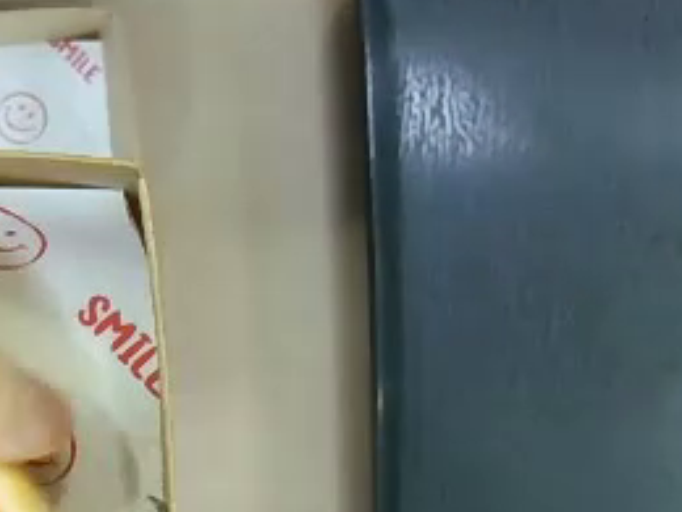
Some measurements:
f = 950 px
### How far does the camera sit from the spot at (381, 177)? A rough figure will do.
13 inches.

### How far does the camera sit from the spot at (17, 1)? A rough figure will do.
12 inches.

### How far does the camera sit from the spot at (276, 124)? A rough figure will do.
13 inches.

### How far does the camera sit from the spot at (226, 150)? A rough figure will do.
13 inches.

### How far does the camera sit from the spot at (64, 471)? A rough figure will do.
6 inches.

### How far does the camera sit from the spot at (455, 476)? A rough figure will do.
15 inches.

